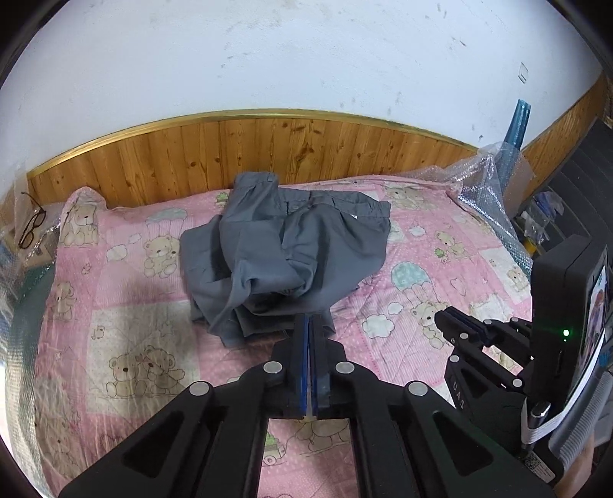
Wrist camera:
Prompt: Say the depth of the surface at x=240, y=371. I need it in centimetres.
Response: It's about 31.3 centimetres away.

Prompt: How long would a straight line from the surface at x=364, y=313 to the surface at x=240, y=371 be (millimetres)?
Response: ~234 millimetres

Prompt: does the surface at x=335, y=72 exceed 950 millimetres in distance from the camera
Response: no

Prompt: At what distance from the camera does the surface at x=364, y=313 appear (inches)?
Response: 16.0 inches, roughly.

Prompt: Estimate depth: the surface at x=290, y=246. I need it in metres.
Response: The camera is 0.423 metres from the surface at x=290, y=246.

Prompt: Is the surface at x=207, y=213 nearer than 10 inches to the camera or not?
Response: no

